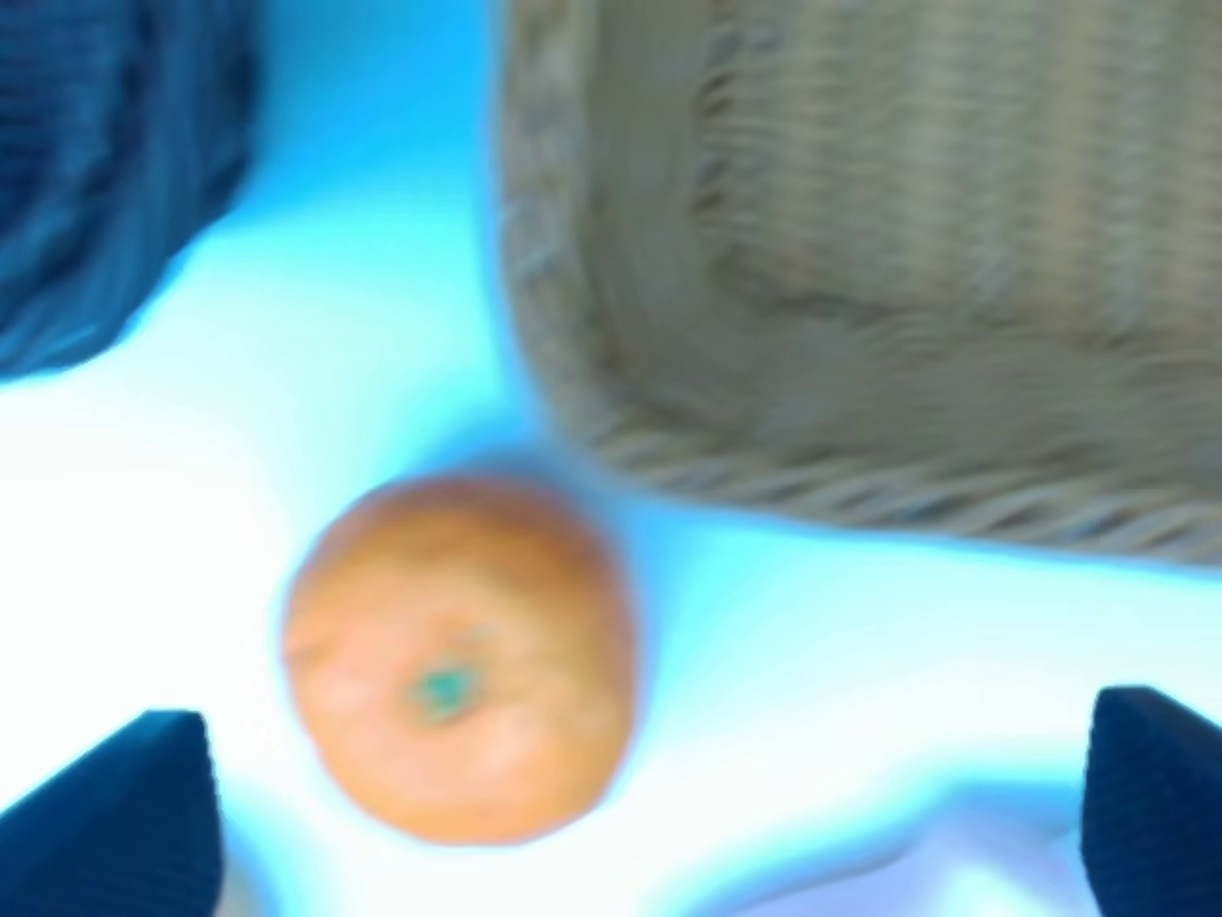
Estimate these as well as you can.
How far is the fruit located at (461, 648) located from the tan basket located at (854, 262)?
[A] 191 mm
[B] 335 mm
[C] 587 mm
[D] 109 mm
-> [D] 109 mm
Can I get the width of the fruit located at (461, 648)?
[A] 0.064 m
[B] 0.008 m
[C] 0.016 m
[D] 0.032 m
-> [A] 0.064 m
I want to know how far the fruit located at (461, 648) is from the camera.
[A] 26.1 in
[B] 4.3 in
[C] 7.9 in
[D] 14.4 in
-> [C] 7.9 in
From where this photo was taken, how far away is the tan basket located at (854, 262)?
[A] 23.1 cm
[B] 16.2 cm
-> [A] 23.1 cm
